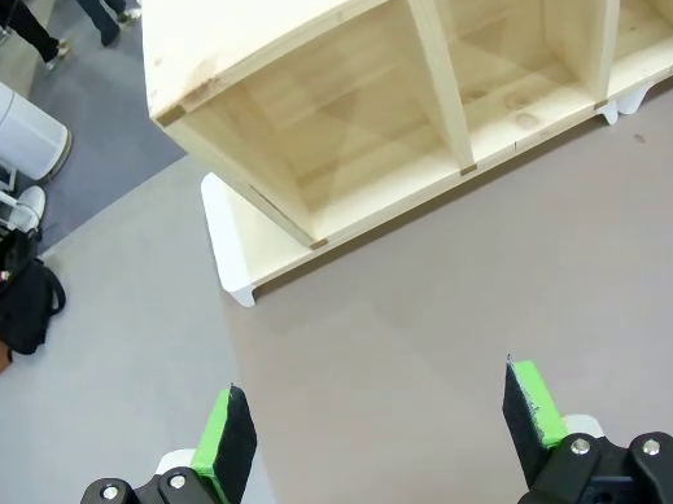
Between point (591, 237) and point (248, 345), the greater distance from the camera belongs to point (248, 345).
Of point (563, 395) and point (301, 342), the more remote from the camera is point (301, 342).
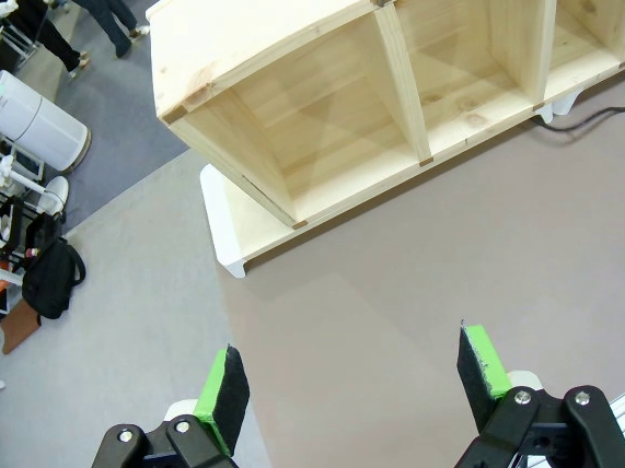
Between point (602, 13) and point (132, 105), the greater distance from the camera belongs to point (132, 105).
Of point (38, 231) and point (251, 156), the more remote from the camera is point (38, 231).
